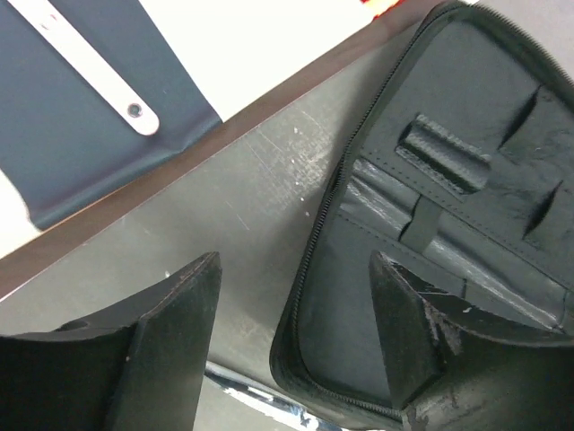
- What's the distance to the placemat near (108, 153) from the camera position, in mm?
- 157 millimetres.
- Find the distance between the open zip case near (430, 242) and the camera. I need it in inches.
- I'd say 7.9 inches.
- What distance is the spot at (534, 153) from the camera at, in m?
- I'd estimate 0.208 metres.
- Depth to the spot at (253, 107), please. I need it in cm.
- Roughly 17.5 centimetres.
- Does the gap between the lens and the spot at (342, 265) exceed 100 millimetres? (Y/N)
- Y
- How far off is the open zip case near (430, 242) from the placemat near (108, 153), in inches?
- Best guess: 6.8 inches.
